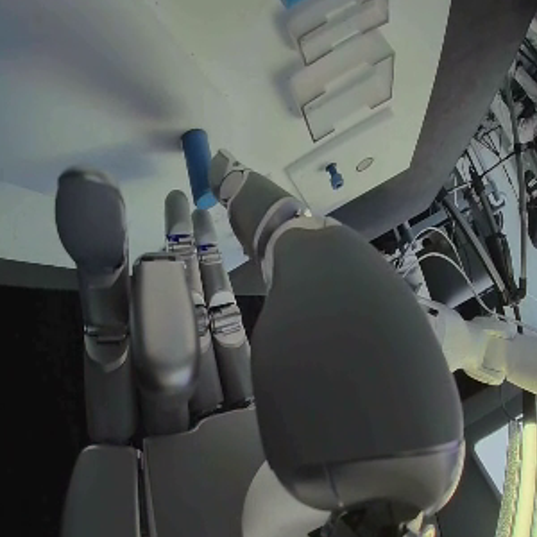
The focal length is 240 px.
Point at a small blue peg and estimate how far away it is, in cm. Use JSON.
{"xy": [197, 169], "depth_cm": 12.9}
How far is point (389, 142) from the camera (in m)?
0.238
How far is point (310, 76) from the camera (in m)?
0.129
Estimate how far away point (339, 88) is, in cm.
13.7
